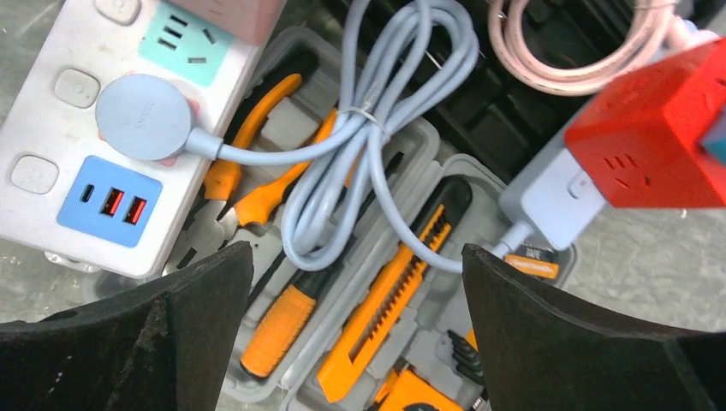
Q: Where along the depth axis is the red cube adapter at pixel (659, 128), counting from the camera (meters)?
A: Approximately 0.162 m.
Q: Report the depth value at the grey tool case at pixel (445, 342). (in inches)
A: 9.8 in, roughly.
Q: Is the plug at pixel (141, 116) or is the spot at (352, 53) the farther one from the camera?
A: The spot at (352, 53), by depth.
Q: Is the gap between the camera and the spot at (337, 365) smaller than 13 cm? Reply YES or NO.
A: NO
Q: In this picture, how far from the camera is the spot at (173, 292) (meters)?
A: That's 0.093 m.
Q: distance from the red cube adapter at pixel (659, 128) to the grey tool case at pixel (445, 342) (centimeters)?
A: They're about 17.1 cm apart.
